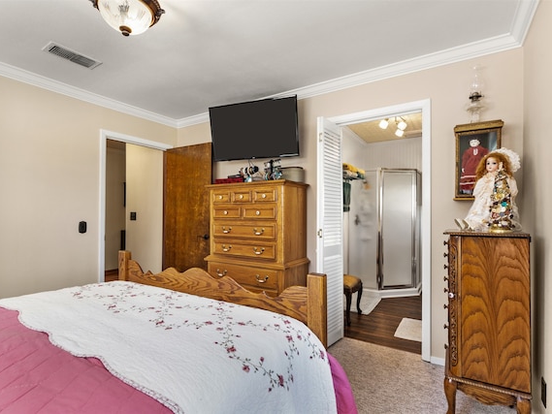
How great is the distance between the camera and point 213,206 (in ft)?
10.4

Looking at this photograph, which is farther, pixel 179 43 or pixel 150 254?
pixel 150 254

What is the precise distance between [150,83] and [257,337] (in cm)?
272

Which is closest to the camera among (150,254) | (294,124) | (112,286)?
(112,286)

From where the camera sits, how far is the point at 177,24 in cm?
206

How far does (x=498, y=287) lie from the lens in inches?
65.5

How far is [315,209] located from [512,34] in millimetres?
1969

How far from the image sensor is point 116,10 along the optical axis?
1.61 m

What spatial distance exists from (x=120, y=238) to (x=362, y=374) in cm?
515

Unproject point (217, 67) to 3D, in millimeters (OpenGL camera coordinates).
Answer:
(-503, 1202, -2692)

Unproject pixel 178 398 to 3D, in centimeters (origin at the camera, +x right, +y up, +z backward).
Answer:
(-26, -52, -84)

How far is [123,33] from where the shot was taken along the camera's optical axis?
5.60 feet

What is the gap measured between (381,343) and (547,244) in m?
1.79

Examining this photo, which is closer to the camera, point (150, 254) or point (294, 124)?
point (294, 124)

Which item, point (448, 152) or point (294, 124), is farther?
point (294, 124)

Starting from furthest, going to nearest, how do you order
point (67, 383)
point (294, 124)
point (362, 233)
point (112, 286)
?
point (362, 233), point (294, 124), point (112, 286), point (67, 383)

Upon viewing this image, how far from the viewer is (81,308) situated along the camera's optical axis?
151 cm

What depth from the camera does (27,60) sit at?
253cm

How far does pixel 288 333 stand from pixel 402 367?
65.4 inches

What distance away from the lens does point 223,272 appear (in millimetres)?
3037

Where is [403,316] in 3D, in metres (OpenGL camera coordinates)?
(1.52, -1.32, -3.84)

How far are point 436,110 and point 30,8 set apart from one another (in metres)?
2.91

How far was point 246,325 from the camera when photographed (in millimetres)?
1333
